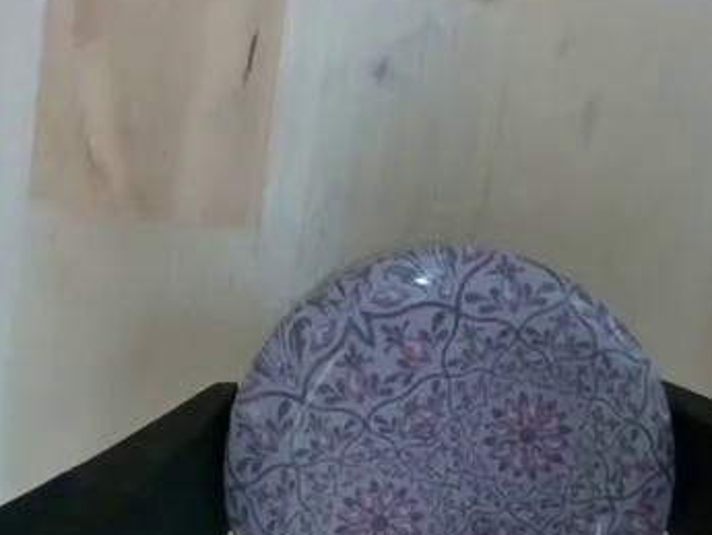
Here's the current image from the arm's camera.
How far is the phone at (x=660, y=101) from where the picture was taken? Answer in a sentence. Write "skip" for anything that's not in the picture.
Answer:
skip
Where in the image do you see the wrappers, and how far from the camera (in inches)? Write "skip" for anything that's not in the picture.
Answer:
skip
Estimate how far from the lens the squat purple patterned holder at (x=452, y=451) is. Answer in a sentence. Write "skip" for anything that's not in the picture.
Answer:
The estimated depth of the squat purple patterned holder at (x=452, y=451) from the camera is 3.5 inches.
